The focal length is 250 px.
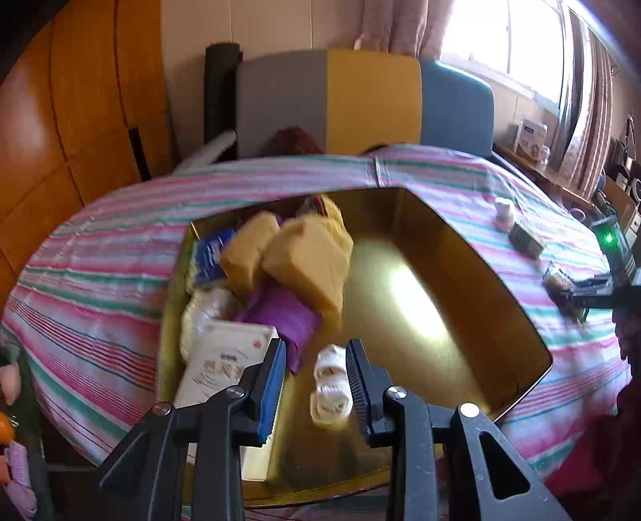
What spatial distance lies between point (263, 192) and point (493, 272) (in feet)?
1.180

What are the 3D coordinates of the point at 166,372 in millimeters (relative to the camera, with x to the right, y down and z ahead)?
(-101, 63, 137)

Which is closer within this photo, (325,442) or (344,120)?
(325,442)

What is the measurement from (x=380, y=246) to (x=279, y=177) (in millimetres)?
254

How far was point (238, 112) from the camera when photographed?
818 mm

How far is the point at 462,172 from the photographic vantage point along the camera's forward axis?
1.410ft

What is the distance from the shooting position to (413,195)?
27.6 cm

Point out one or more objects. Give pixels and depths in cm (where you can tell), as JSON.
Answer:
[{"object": "gold-lined box", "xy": [461, 249], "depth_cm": 21.8}, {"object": "white bandage roll", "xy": [331, 385], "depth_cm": 14.1}, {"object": "blue packet", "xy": [212, 257]}, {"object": "purple packet", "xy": [281, 317], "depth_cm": 17.4}, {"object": "white carton", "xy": [228, 357], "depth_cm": 13.7}]

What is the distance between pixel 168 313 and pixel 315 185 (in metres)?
0.327

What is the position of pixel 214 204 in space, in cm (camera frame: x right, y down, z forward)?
(-17.1, -12.8, 38.0)

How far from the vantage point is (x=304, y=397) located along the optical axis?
17.2cm

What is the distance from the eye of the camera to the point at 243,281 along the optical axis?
0.622ft

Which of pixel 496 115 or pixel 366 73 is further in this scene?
pixel 496 115

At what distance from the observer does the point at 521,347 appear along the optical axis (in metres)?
0.151

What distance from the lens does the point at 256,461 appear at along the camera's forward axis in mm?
108

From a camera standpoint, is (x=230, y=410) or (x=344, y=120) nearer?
(x=230, y=410)

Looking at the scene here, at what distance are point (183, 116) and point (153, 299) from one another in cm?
133.5

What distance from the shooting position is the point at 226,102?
829mm
